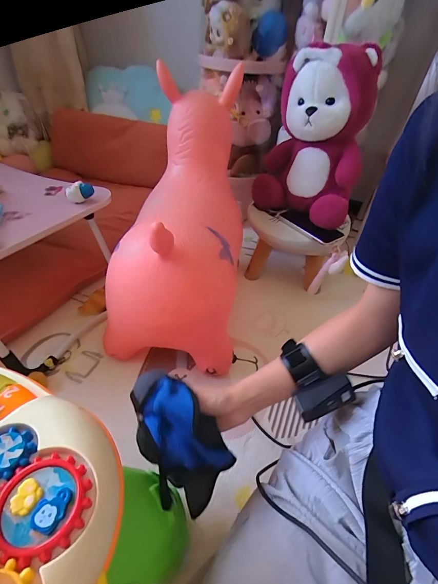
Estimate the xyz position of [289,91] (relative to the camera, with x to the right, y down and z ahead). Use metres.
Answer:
(0.157, -0.449, 0.707)

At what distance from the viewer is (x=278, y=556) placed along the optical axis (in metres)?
0.322

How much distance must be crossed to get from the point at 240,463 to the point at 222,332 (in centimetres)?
22.5

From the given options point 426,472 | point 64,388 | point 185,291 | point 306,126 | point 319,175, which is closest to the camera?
point 426,472

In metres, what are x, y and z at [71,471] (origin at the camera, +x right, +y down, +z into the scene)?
(-0.111, 0.135, 0.237)

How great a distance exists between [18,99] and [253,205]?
838 millimetres

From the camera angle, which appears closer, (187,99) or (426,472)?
(426,472)

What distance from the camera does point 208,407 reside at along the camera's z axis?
15.55 inches

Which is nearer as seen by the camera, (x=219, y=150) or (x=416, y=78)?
(x=219, y=150)

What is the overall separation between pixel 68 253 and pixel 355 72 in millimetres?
708

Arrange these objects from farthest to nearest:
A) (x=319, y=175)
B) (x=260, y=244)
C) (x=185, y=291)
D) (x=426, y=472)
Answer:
(x=260, y=244)
(x=319, y=175)
(x=185, y=291)
(x=426, y=472)

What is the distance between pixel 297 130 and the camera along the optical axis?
0.712 meters

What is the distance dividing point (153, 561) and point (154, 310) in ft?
1.014

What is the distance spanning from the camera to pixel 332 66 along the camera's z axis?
0.632 m

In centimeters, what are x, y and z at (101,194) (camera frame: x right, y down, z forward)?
(-24.9, -20.5, 66.7)

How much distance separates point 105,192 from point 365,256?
1.851ft

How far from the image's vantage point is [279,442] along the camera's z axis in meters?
0.567

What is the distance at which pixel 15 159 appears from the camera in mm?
1083

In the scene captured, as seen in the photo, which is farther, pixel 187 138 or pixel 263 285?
pixel 263 285

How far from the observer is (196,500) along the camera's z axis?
0.404 m

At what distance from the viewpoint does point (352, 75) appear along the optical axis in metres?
0.619

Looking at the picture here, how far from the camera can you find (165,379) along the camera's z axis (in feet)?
1.326

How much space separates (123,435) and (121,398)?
0.240 feet
